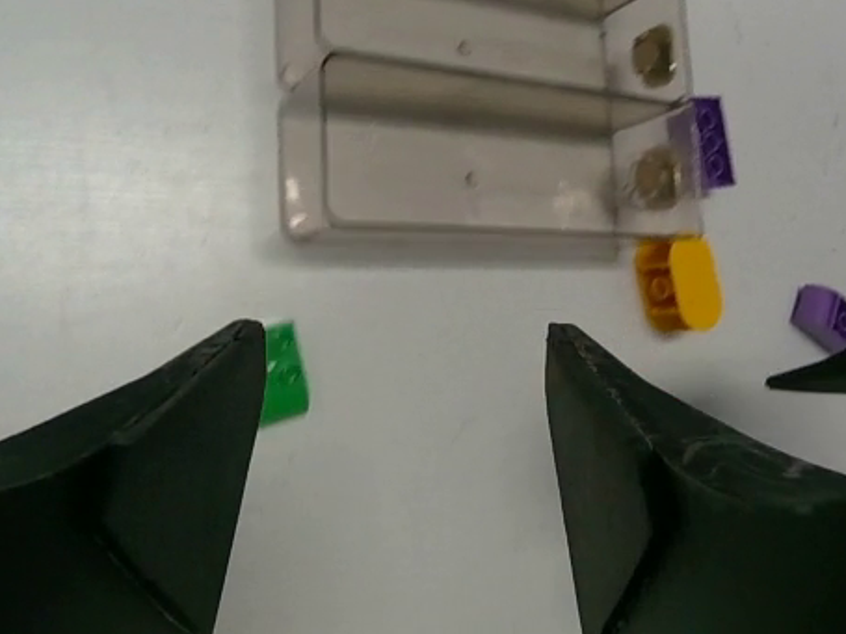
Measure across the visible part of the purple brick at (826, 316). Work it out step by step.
Actual span ~ 3.7 cm
Endpoints: (810, 338), (841, 298)
Span in pixels = sqrt((841 - 810)**2 + (338 - 298)**2) = 51 px
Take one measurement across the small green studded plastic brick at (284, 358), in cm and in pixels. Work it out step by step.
Actual span ~ 4.5 cm
Endpoints: (284, 324), (284, 419)
Span in pixels = 419 - 324 = 95 px
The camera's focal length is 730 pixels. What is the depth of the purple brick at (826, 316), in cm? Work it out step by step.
Depth = focal length * actual span / span in pixels = 730 * 3.7 / 51 = 53.0 cm
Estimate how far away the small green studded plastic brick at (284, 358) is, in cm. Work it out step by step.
Depth = focal length * actual span / span in pixels = 730 * 4.5 / 95 = 34.6 cm
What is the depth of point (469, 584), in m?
0.393
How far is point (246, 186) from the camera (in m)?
0.360
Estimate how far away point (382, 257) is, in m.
0.391
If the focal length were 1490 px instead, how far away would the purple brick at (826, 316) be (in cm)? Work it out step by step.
Depth = focal length * actual span / span in pixels = 1490 * 3.7 / 51 = 108.1 cm
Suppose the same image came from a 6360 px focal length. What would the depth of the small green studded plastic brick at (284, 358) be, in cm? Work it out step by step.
Depth = focal length * actual span / span in pixels = 6360 * 4.5 / 95 = 301.3 cm
